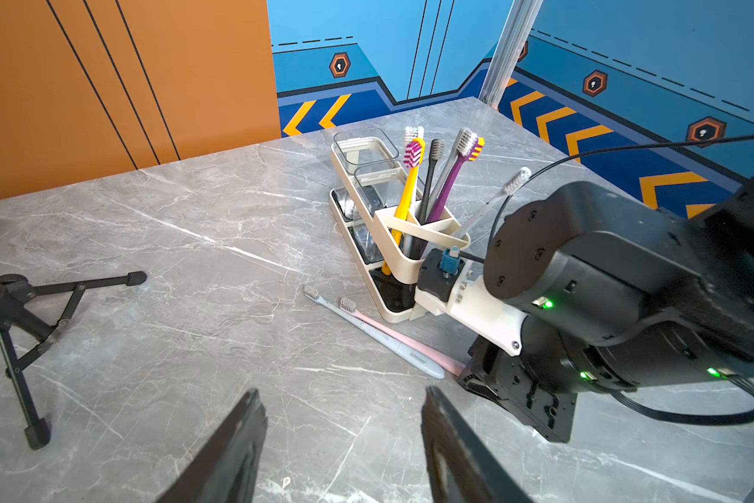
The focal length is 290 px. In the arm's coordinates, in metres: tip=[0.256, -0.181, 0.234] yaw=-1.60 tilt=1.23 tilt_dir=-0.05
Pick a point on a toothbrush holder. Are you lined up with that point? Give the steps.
Toothbrush holder: at (406, 261)
Going straight down, the gripper lands at: (324, 485)
Offset right in the image ≈ 0.069 m
Offset up in the image ≈ 0.152 m
Image right, in the arm's axes = (cos(yaw), sin(yaw)) = (cos(-1.60), sin(-1.60)) = (-0.029, -1.000)
Image up, in the arm's axes = (-sin(yaw), cos(yaw)) = (1.000, -0.029)
Move = offset right * image right + offset up * image up = 0.069 * (-0.029, -1.000) + 0.152 * (1.000, -0.029) = (0.150, -0.073) m
Goal = tip + move = (0.256, -0.181) + (0.150, -0.073) = (0.406, -0.254) m
Distance to move = sqrt(0.150^2 + (-0.073)^2) = 0.167 m
Lined up (within 0.02 m)? 0.167 >= 0.02, so no
